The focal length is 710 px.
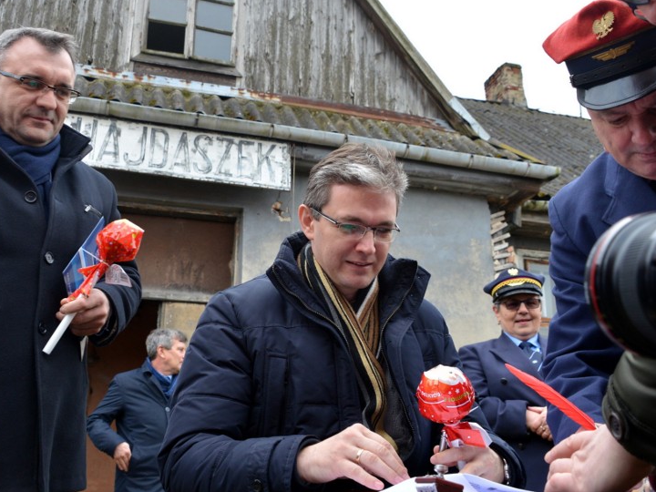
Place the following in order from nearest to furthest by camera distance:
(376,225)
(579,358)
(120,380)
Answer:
(579,358) < (376,225) < (120,380)

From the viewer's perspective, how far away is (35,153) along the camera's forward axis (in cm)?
261

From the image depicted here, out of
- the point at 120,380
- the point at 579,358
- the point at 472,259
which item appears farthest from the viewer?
the point at 472,259

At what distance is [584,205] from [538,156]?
9.91 meters

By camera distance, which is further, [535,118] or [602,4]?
[535,118]

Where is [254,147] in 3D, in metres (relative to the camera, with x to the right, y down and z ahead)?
(-0.67, -0.90, 6.42)

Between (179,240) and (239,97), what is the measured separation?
71.5 inches

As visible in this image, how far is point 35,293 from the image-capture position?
2.39 metres

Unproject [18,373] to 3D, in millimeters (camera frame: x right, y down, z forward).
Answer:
(-1002, 412, 2286)

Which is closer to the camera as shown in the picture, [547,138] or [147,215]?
[147,215]

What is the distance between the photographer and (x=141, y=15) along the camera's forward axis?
7715 mm

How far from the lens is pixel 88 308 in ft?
8.01

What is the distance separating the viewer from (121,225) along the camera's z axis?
2.50m

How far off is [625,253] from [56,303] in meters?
2.09

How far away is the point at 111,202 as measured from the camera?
2954 millimetres

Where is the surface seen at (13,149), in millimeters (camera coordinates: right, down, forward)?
(-1144, -349, 2559)

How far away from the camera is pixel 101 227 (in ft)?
8.52

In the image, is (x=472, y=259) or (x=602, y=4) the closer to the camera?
(x=602, y=4)

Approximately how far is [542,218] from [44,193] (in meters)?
6.88

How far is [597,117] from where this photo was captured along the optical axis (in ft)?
6.65

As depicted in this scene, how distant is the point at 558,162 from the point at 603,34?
10000 millimetres

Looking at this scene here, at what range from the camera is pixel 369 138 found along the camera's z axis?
22.5 feet

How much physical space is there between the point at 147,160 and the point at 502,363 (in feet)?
11.4
